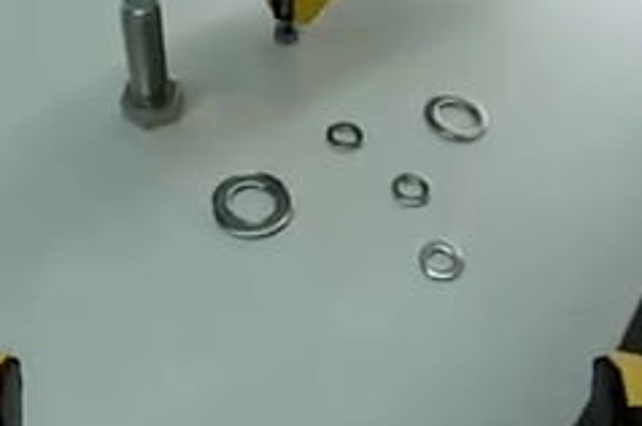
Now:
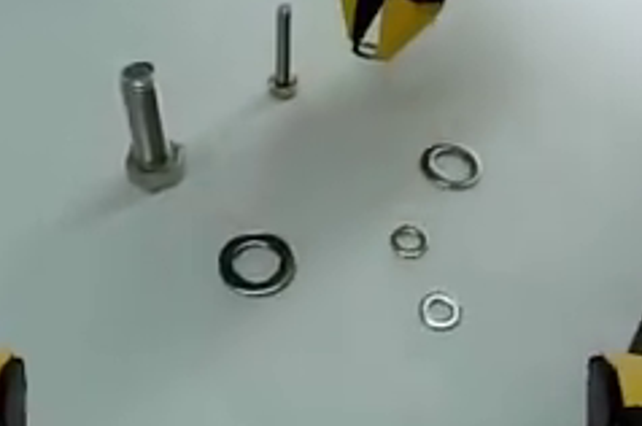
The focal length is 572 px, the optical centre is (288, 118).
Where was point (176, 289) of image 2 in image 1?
[170, 230]
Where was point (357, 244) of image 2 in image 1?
[356, 189]
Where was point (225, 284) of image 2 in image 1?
[219, 225]
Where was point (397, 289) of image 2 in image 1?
[398, 237]
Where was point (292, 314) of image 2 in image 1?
[289, 259]
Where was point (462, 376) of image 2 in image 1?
[464, 329]
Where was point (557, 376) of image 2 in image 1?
[562, 335]
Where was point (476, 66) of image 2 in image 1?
[483, 23]
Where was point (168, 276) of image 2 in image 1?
[159, 214]
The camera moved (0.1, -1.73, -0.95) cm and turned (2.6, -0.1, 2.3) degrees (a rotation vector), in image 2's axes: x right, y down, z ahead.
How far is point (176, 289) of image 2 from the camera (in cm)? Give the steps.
Same point in image 1: (170, 230)
Lens distortion: too large to triangulate
Estimated depth ≈ 24.4 cm
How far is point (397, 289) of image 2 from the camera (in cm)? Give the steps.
Same point in image 1: (398, 237)
Lens distortion: too large to triangulate
Estimated depth ≈ 24.8 cm
